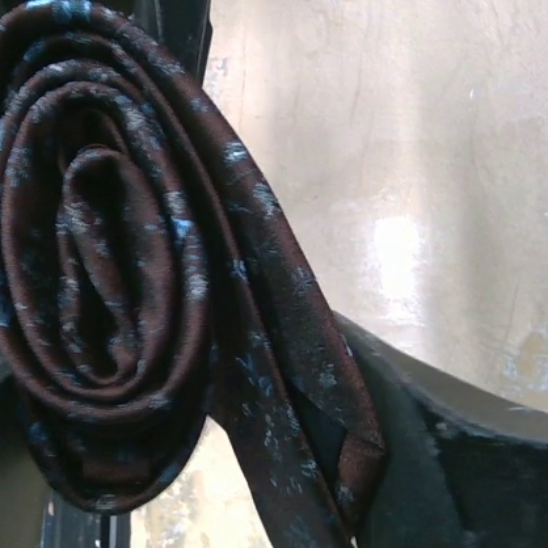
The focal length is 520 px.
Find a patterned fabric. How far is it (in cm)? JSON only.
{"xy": [151, 296], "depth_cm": 9.2}
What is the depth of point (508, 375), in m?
0.250
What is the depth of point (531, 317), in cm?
24.8
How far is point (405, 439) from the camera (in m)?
0.090
